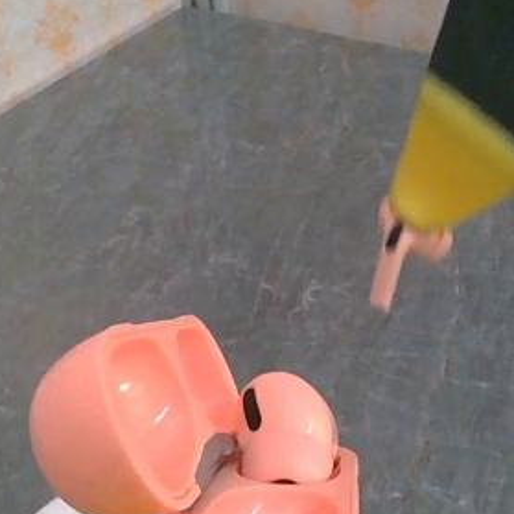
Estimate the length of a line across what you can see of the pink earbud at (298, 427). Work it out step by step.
Actual span ≈ 1.4 cm
Edge pixels: (238, 427), (336, 427)
Apparent span = 336 - 238 = 98 px
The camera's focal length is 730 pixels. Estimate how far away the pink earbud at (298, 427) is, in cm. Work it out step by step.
Distance from the camera = focal length · actual span / apparent span = 730 · 1.4 / 98 = 10.4 cm
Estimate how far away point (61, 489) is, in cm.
7.6
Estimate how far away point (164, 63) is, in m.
0.711
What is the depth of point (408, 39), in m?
0.743
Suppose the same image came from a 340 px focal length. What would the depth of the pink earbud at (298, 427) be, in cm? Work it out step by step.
Distance from the camera = focal length · actual span / apparent span = 340 · 1.4 / 98 = 4.9 cm
